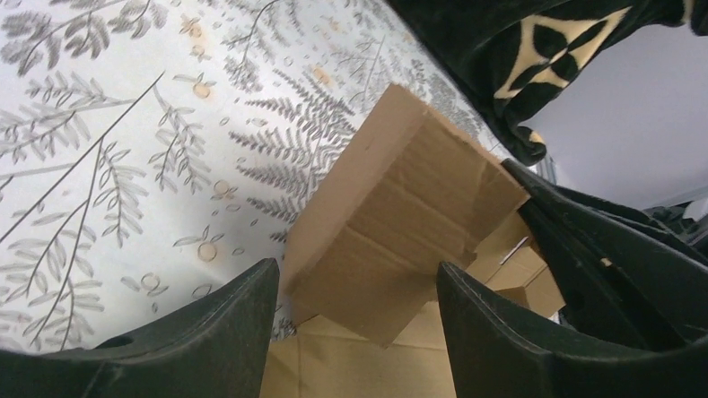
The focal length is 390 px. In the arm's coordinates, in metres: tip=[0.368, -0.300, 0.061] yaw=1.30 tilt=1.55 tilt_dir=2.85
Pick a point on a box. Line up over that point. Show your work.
Box: at (417, 193)
Going straight down, the gripper lands at: (353, 271)
Error right in the image ≈ 0.001 m
Error up in the image ≈ 0.019 m
Image right, in the arm's axes = (cos(yaw), sin(yaw)) = (cos(1.30), sin(1.30)) = (0.267, 0.964)
Image up, in the arm's axes = (-sin(yaw), cos(yaw)) = (-0.964, 0.267)
Move = error right · image right + error up · image up = 0.001 · (0.267, 0.964) + 0.019 · (-0.964, 0.267) = (-0.018, 0.006) m
Goal = tip + move = (0.368, -0.300) + (-0.018, 0.006) = (0.350, -0.294) m
Length of the move = √((-0.018)² + 0.006²) = 0.019 m
Lined up to begin with (within 0.02 m)? 0.019 < 0.02, so yes
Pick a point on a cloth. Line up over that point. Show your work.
Cloth: at (177, 109)
Going straight down, the gripper lands at: (353, 271)
Error right in the image ≈ -0.077 m
Error up in the image ≈ 0.075 m
Image right, in the arm's axes = (cos(yaw), sin(yaw)) = (cos(1.30), sin(1.30)) = (0.267, 0.964)
Image up, in the arm's axes = (-sin(yaw), cos(yaw)) = (-0.964, 0.267)
Move = error right · image right + error up · image up = -0.077 · (0.267, 0.964) + 0.075 · (-0.964, 0.267) = (-0.093, -0.054) m
Goal = tip + move = (0.368, -0.300) + (-0.093, -0.054) = (0.275, -0.354) m
Length of the move = √((-0.093)² + (-0.054)²) = 0.108 m
Lined up to begin with (within 0.02 m)? 0.108 ≥ 0.02, so no
